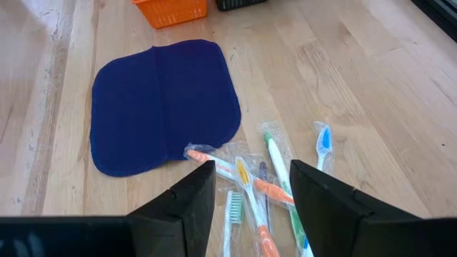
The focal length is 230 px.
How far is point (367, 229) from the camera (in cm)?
5.5
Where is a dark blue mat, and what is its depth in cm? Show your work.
Position in the image: (161, 103)
Opposite edges: (90, 127), (232, 83)
Size in pixels = √((232 − 90)² + (127 − 83)²) = 149 px
Real size ≈ 19.0 cm
Distance from the camera = focal length × real size ÷ size in pixels = 230 × 19.0 ÷ 149 = 29.3 cm
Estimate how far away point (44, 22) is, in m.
0.42
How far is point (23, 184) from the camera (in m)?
0.26
